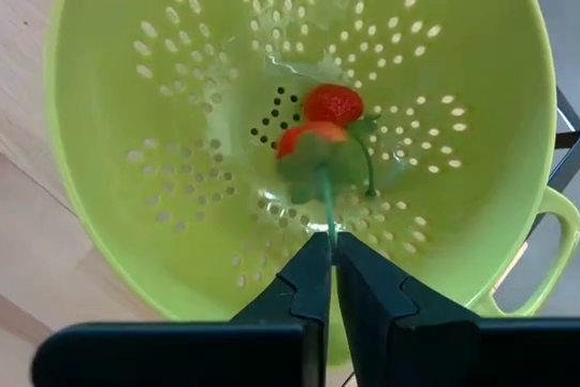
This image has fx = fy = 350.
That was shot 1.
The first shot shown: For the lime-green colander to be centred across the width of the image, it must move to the right.
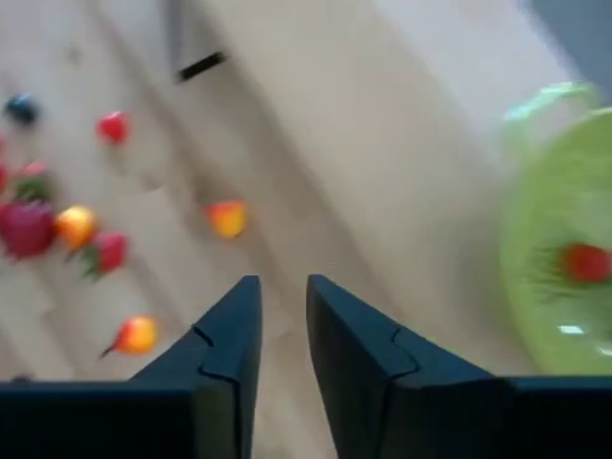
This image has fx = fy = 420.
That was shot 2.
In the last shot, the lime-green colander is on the right.
